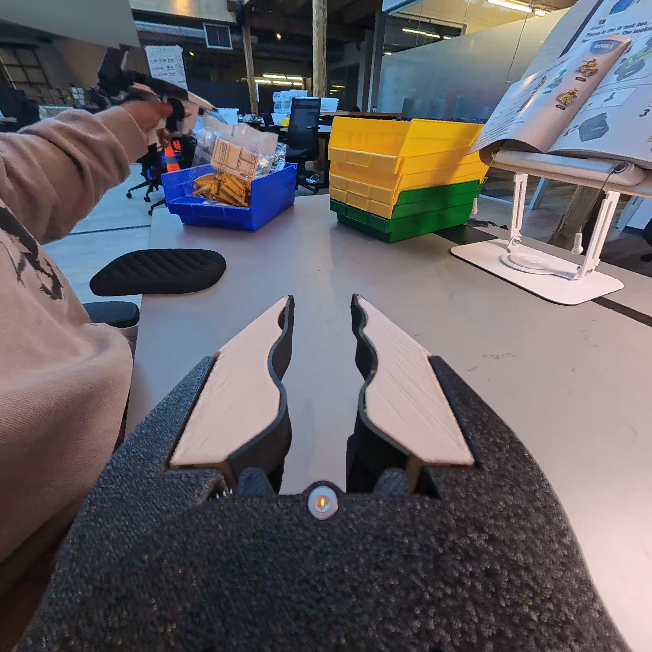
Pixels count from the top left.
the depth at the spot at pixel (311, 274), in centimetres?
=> 44.5
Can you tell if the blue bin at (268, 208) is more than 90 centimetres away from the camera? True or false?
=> False
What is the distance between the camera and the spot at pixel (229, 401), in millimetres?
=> 77
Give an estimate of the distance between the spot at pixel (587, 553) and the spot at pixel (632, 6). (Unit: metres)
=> 0.598
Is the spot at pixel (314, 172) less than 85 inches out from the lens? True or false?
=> False
